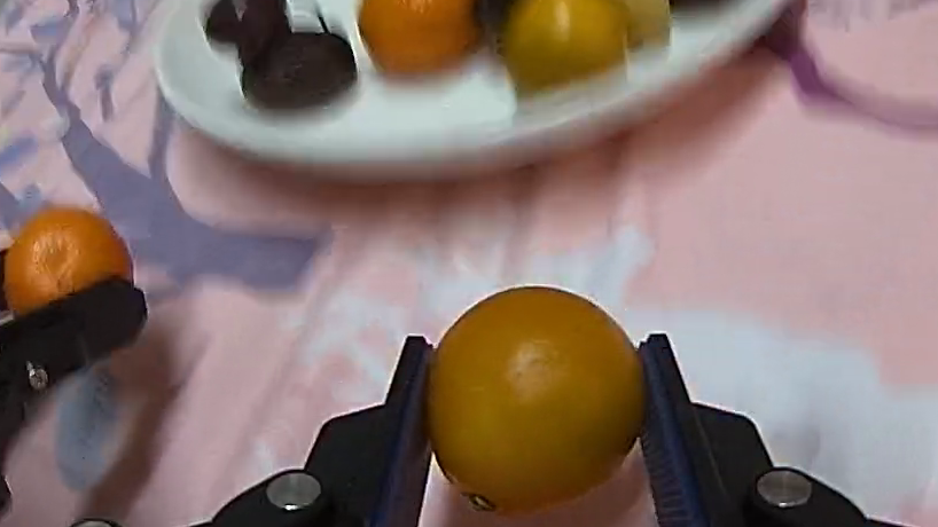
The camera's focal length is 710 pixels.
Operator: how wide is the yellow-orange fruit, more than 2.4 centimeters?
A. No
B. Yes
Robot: B
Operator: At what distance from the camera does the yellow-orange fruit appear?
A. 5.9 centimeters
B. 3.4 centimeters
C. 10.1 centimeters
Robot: C
